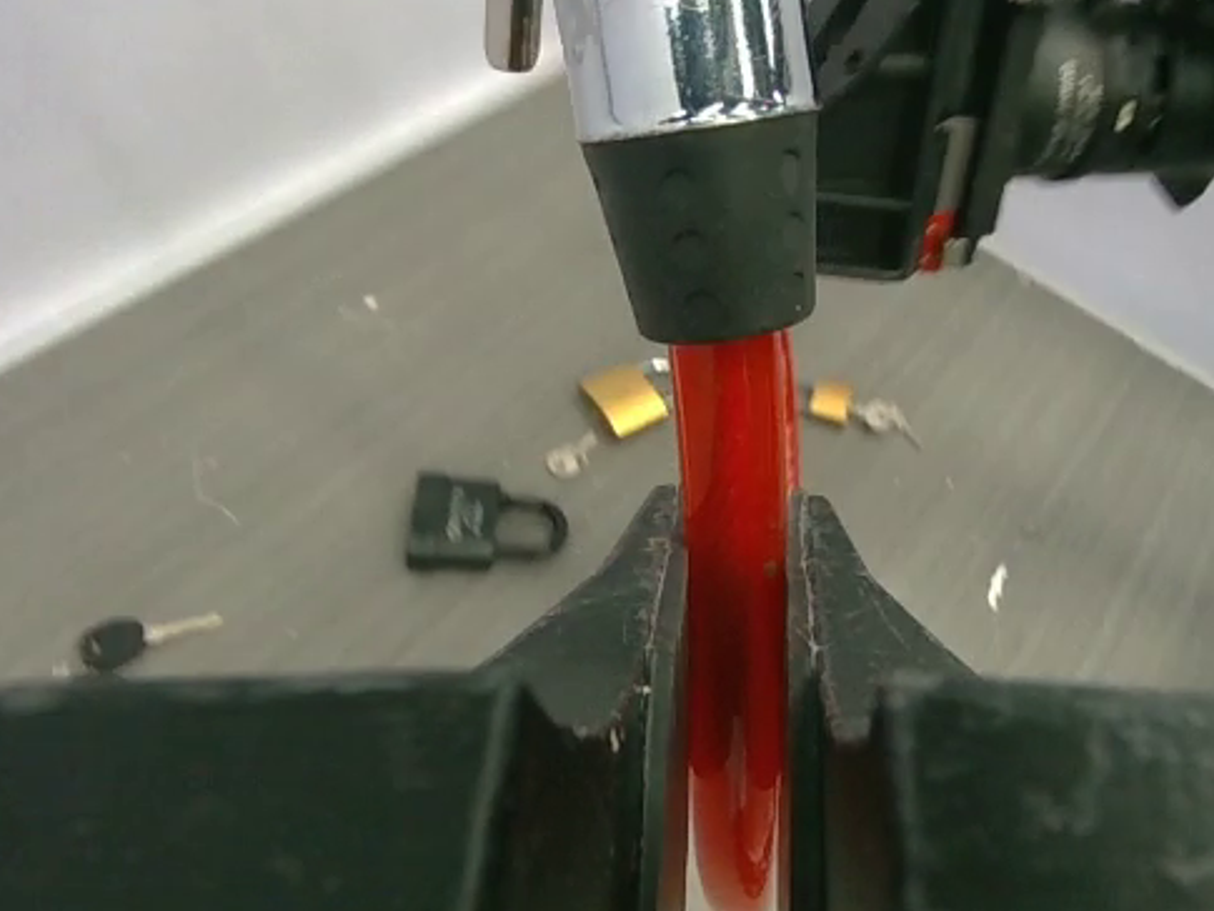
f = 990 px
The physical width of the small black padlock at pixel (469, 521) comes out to 5.2 centimetres.
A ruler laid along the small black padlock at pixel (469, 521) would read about 8.8 centimetres.
